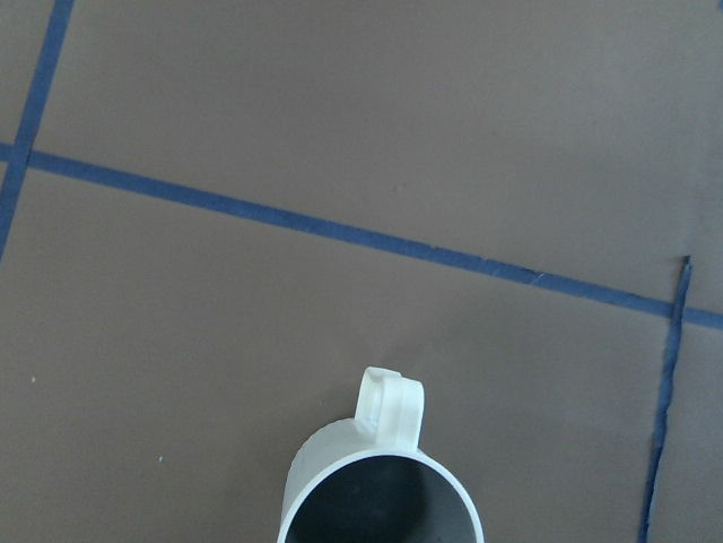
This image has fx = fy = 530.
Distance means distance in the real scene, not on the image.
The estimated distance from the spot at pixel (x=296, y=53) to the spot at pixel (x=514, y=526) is 12.9 inches.
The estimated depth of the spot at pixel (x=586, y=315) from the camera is 13.7 inches.
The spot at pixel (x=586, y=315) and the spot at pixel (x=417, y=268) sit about 4.7 inches from each other.
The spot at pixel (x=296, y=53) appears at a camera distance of 13.2 inches.
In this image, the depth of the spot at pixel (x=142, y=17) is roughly 12.7 inches.
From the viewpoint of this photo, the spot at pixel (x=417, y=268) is 13.1 inches away.
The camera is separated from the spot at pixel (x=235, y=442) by 12.0 inches.
